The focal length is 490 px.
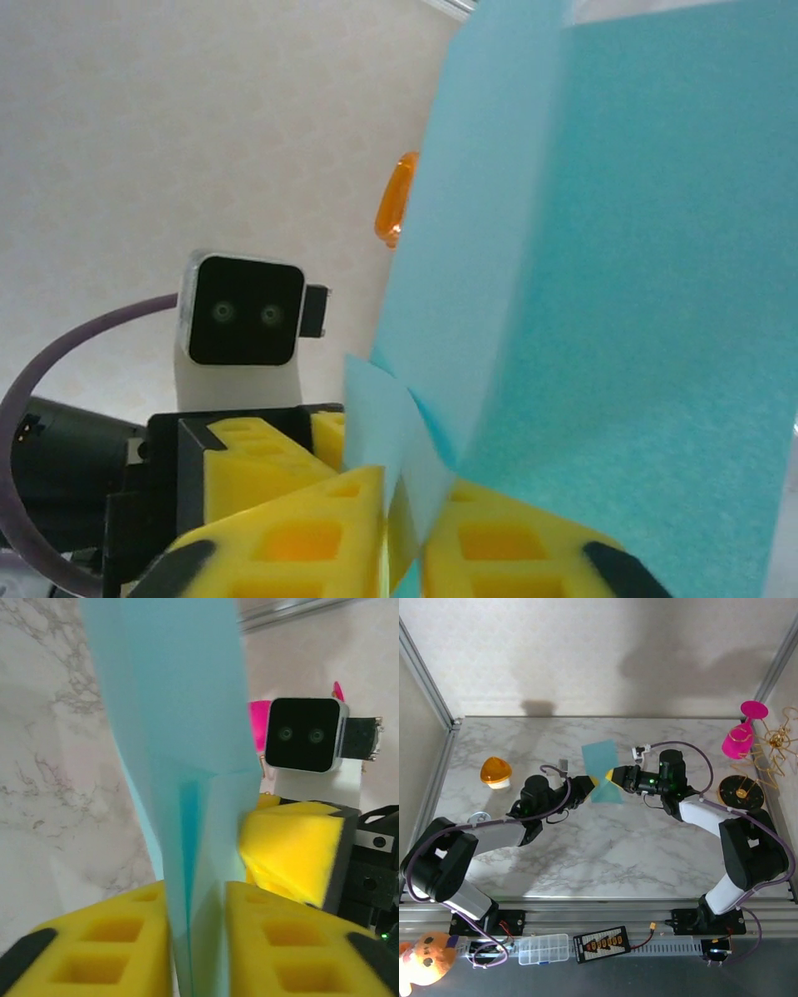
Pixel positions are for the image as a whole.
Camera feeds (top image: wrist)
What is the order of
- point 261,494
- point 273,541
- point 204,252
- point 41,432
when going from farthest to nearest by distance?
point 41,432
point 204,252
point 261,494
point 273,541

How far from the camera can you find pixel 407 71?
68.4 centimetres

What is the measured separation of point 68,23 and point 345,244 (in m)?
0.41

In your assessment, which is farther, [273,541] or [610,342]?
[610,342]

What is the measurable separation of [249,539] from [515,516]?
0.04 meters

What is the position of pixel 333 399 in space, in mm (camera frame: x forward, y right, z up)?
(737, -98, -144)

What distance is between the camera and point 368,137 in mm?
683

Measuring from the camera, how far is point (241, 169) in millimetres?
642

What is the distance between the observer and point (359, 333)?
0.73 meters

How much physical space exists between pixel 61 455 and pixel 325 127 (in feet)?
1.80

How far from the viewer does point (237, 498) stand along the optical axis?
0.12 m

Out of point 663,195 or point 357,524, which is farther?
point 663,195

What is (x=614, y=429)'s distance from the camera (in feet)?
0.40

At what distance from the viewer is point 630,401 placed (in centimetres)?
12.4

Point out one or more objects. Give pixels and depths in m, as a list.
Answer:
- orange dome (394, 199): 0.434 m

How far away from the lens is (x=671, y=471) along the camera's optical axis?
0.12 meters

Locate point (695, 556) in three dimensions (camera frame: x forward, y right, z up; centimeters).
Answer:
(12.4, 7.6, -6.5)

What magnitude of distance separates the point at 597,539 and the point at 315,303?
0.515 ft
